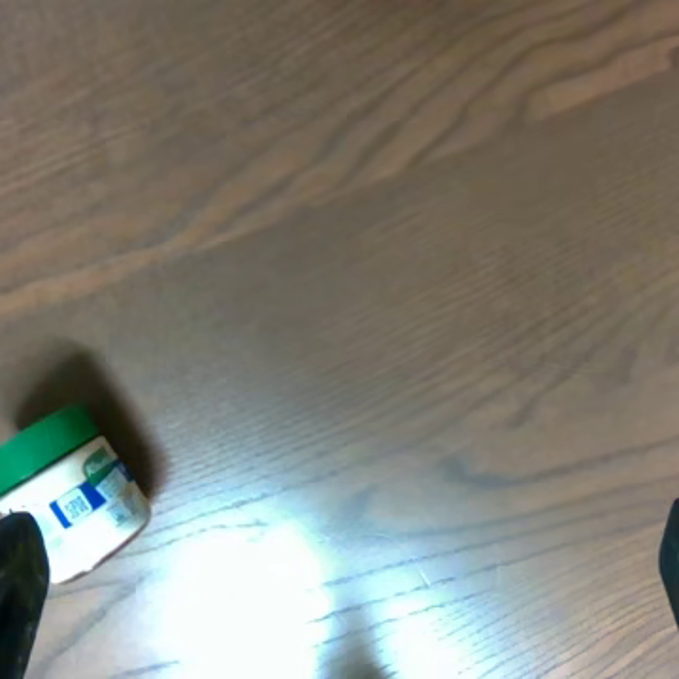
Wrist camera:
In the photo, the jar at <55, 478> is found to the left of the gripper.
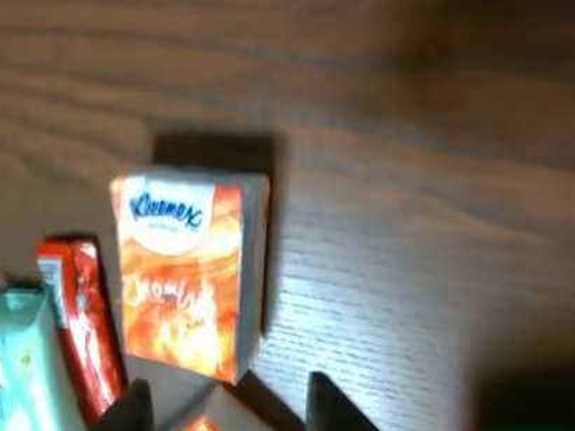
In the photo, the red snack bar at <67, 257> is found to the left of the gripper.
